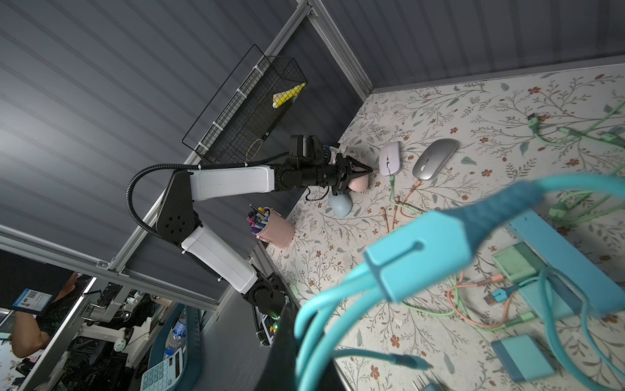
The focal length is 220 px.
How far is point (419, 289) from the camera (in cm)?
6.4
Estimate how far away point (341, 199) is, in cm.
63.3
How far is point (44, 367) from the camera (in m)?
0.67
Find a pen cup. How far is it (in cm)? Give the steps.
Location: (276, 234)
Endpoints: (270, 243), (281, 217)
Apparent size = sqrt((281 - 270)**2 + (243 - 217)**2) = 28 px
Real size ~ 8.9 cm
Depth = focal length * real size / apparent size = 220 * 8.9 / 28 = 69.9 cm
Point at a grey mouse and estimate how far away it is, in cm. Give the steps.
Location: (437, 153)
Endpoints: (417, 178), (449, 139)
Apparent size = sqrt((449 - 417)**2 + (178 - 139)**2) = 50 px
Real size ~ 11.2 cm
Depth = focal length * real size / apparent size = 220 * 11.2 / 50 = 49.3 cm
